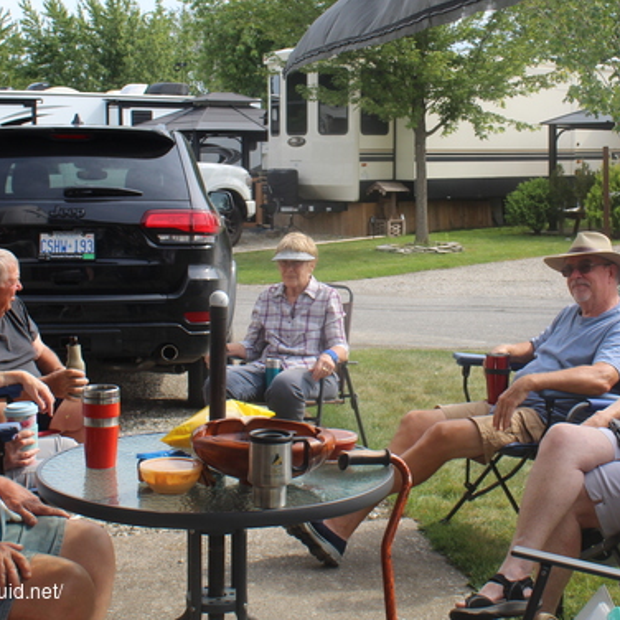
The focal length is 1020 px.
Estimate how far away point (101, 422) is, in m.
2.63
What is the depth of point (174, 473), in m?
2.38
